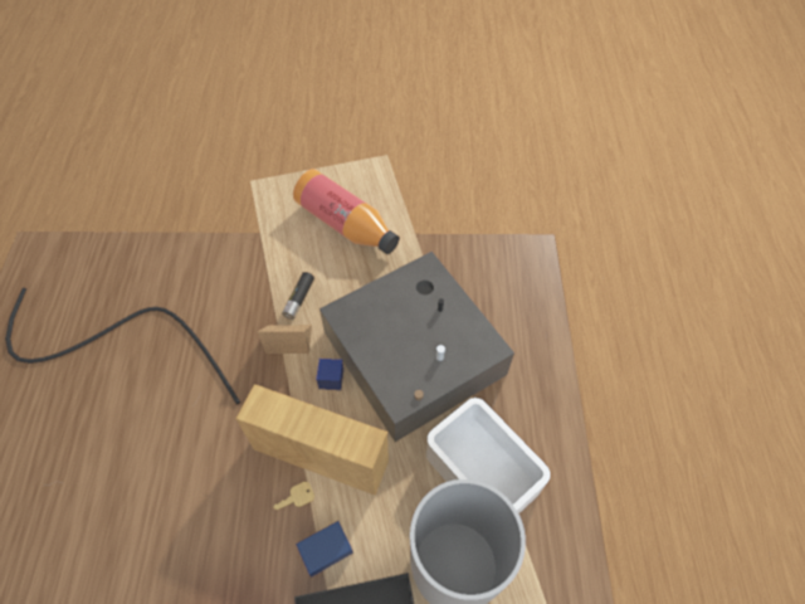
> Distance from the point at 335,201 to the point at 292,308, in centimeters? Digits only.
15.7
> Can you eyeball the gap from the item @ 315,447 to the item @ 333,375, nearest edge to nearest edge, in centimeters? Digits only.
5.3
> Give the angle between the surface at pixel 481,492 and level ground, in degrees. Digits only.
89
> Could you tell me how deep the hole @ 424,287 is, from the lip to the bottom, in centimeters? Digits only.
1.2
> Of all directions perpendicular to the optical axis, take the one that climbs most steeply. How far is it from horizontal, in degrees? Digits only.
32
